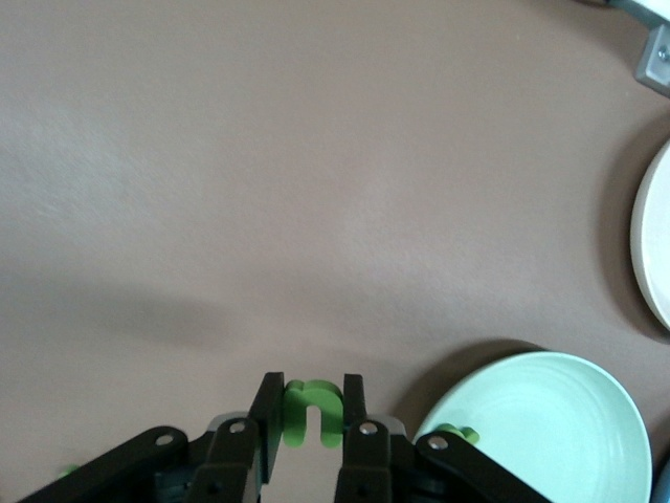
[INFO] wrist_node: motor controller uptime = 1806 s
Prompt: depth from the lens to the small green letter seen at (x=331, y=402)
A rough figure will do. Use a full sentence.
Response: The distance between the lens and the small green letter seen at (x=331, y=402) is 15 centimeters.

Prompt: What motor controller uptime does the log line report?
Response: The log reports an uptime of 1806 s.

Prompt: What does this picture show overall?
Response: A black gripper holds a green arch-shaped piece above a brownish-grey surface, with a pale green plate and part of a white round object nearby.

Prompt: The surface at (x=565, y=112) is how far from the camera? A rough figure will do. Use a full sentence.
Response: From the look of it, the surface at (x=565, y=112) is 30 centimeters from the camera.

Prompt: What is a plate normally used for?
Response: Serving or holding food.

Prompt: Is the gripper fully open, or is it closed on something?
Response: It is closed on a green piece.

